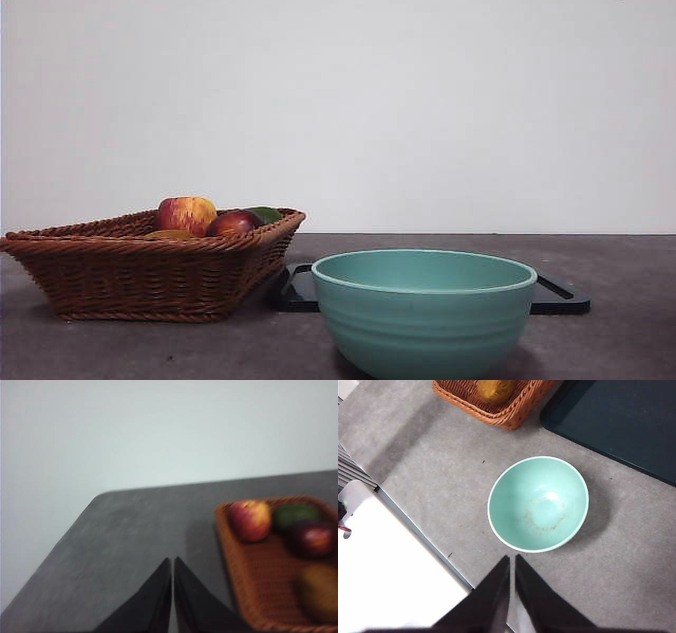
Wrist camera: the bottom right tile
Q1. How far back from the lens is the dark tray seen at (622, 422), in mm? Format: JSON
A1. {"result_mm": 330}

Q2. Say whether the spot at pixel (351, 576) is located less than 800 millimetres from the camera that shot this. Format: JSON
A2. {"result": true}

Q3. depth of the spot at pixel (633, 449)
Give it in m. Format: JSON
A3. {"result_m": 0.311}

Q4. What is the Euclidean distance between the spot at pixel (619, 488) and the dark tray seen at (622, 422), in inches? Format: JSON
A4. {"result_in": 3.9}

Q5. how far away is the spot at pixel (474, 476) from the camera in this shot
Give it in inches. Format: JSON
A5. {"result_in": 15.3}

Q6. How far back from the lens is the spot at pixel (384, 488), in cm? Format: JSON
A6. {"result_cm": 45.3}

